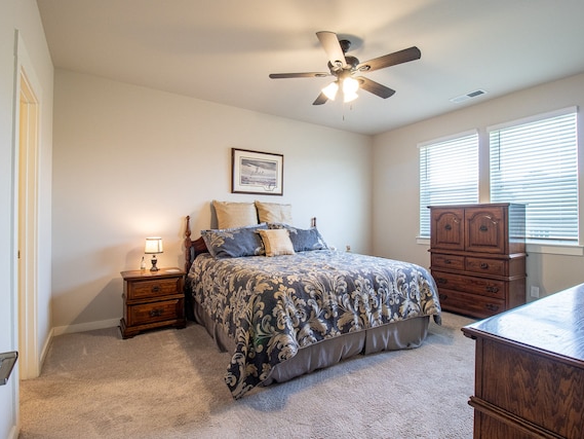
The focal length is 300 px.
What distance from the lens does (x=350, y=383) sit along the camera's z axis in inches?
83.1

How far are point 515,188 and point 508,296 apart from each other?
51.5 inches

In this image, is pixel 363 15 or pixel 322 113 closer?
pixel 363 15

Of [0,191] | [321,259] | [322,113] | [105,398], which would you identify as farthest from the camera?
[322,113]

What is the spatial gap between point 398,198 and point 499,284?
2069mm

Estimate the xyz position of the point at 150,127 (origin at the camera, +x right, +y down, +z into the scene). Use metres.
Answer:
(-1.66, -1.07, 3.49)

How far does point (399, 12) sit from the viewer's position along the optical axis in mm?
2208

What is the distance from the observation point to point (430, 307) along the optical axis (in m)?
2.76

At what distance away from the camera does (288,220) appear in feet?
13.9

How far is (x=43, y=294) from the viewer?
254 centimetres

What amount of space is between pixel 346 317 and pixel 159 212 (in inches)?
97.5

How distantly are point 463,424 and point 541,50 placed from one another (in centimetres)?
310

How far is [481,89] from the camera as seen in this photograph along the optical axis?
3.47m

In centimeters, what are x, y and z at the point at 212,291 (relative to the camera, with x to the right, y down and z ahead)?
(-74, 67, 278)

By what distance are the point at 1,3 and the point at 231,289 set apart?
2068 millimetres

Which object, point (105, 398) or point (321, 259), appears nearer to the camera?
point (105, 398)

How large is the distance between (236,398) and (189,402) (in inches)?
11.6

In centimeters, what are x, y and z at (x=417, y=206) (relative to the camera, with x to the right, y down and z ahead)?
(197, -21, 470)

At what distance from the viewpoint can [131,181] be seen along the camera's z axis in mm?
3384

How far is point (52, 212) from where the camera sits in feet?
9.83

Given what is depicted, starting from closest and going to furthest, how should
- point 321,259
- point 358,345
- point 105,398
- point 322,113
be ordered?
point 105,398, point 358,345, point 321,259, point 322,113

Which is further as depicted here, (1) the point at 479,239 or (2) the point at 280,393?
(1) the point at 479,239

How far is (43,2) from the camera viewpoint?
2.13 metres
